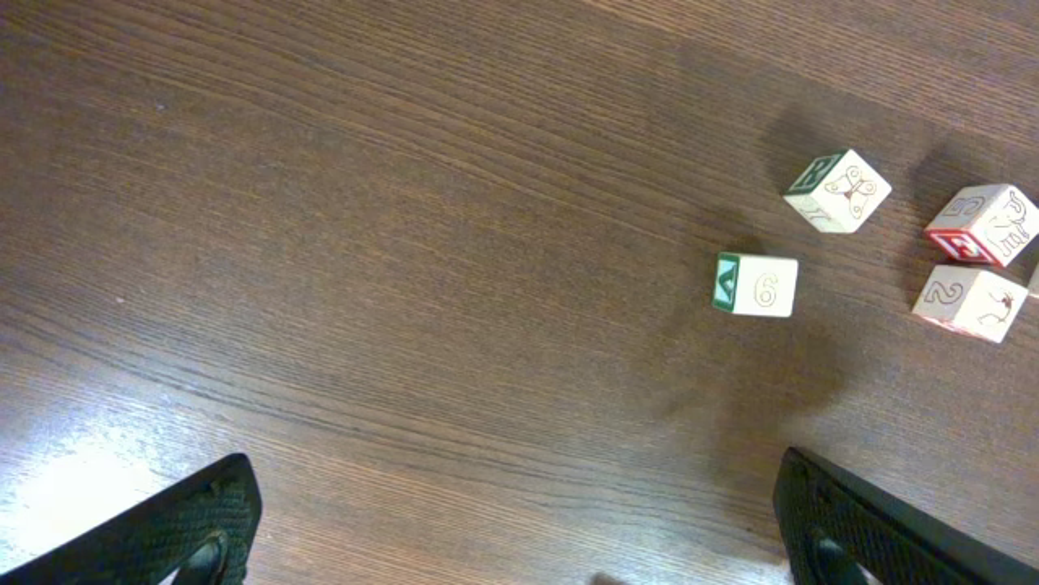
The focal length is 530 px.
The direction the pale block located at <968, 301> must move sideways to be horizontally centred in the image is left.
Looking at the image, the green-faced cube located at <838, 192> is positioned relative to the pale block located at <968, 301> in this vertical direction: up.
To reach the horizontal middle of the picture, the green-faced cube located at <838, 192> must slide left.
